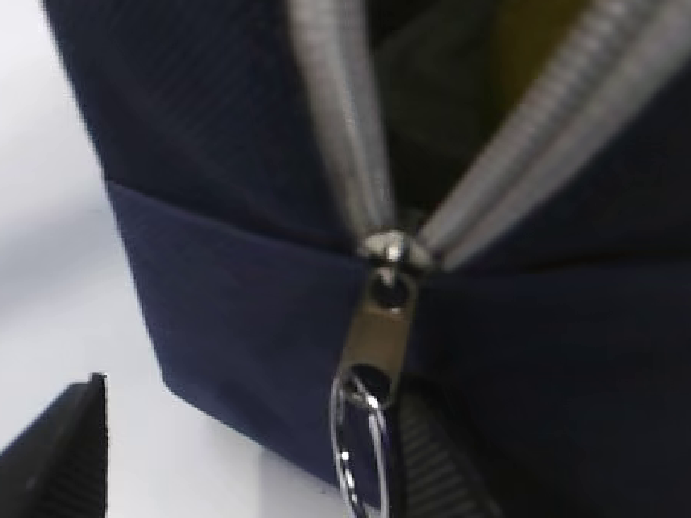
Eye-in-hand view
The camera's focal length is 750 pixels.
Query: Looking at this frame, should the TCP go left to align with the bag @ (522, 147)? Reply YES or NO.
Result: NO
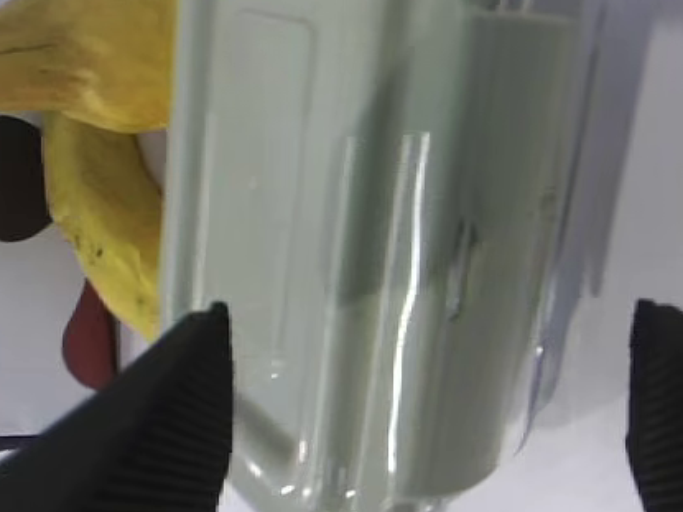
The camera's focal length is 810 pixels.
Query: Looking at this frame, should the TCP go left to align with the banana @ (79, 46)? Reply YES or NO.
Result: YES
